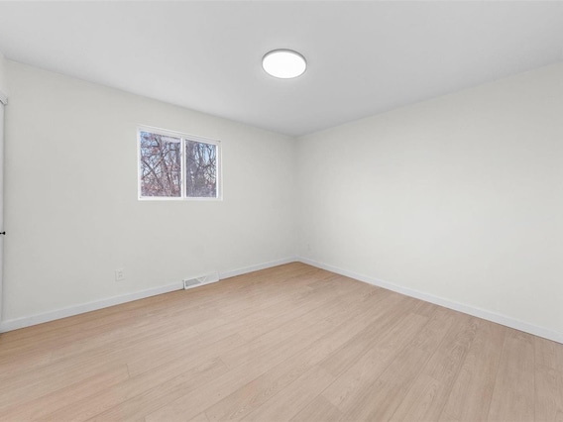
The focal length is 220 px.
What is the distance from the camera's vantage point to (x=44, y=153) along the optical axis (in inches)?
92.5

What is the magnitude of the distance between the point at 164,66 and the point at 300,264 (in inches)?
139

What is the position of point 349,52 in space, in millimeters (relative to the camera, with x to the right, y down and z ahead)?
(585, -1341, 1864)

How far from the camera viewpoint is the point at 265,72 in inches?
87.1

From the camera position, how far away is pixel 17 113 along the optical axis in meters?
2.24

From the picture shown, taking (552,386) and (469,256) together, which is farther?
(469,256)

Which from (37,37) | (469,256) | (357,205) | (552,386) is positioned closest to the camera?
(552,386)

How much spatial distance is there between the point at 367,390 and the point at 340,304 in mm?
1228

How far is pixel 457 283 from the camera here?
2438mm

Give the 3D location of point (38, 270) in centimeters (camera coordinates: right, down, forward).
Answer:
(-235, 59, 233)

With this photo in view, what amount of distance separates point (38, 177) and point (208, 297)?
6.93ft

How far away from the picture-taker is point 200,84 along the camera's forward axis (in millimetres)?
2510

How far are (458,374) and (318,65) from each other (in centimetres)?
273

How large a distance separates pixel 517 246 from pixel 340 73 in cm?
242

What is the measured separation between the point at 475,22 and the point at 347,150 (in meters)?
2.13

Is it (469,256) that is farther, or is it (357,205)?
(357,205)

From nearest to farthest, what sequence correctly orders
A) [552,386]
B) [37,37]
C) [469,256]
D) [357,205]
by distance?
[552,386], [37,37], [469,256], [357,205]

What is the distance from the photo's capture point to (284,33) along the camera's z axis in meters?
1.68

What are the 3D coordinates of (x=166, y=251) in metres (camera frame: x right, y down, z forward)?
(-1.51, 0.54, 3.08)

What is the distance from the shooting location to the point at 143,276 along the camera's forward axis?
2.91 meters

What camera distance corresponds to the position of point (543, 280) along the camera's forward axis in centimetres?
191

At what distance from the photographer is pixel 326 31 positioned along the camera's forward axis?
1641 millimetres

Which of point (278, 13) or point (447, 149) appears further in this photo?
point (447, 149)
